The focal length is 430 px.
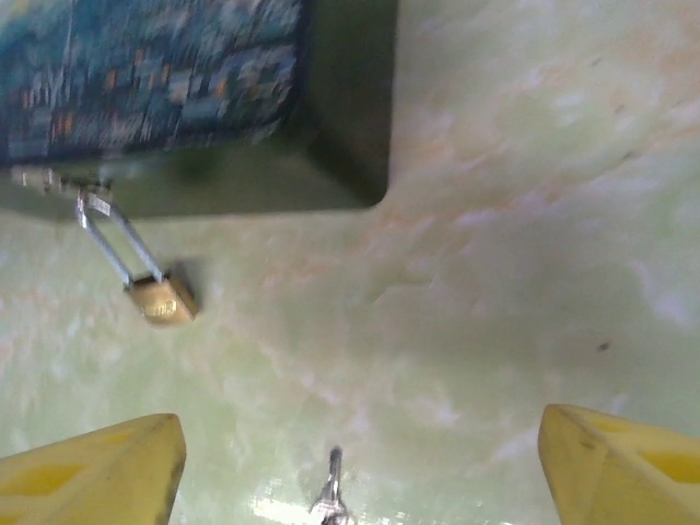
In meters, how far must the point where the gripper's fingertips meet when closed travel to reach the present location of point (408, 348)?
0.088

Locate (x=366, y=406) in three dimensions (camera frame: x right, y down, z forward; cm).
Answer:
(0.6, 6.1, 18.1)

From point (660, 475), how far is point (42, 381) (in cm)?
31.2

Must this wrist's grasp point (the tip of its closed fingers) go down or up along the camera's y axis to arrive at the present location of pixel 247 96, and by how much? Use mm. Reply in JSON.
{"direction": "up", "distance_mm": 84}

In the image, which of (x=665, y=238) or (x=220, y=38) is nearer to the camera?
(x=220, y=38)

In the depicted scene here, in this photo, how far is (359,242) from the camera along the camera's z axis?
19.5cm

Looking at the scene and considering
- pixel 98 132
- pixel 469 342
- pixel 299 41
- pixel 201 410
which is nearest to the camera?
pixel 299 41

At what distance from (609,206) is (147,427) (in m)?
0.165

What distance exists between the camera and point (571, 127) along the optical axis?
0.550 ft

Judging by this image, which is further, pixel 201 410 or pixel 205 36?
pixel 201 410

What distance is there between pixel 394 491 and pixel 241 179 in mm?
137

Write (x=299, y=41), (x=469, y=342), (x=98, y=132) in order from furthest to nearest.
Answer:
(x=469, y=342) > (x=98, y=132) > (x=299, y=41)

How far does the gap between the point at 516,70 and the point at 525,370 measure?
0.124 m

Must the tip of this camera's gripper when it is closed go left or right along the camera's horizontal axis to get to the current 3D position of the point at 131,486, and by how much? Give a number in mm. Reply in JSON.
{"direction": "left", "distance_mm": 41}

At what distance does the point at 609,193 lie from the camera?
15.9 centimetres

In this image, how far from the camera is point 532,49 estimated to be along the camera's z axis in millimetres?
178

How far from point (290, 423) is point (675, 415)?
0.485ft

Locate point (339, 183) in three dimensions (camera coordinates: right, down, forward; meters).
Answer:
(-0.005, -0.030, 0.162)

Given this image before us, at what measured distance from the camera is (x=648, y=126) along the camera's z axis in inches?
6.19

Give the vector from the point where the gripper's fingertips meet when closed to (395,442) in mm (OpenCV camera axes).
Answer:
(16, 37, 81)

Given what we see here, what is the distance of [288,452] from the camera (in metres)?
0.191

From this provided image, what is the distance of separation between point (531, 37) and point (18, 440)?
35.8cm

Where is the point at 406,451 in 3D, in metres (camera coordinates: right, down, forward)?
(0.022, 0.076, 0.172)

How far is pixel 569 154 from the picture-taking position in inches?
6.55

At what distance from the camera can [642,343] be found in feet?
0.484

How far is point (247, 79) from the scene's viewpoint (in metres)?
0.122
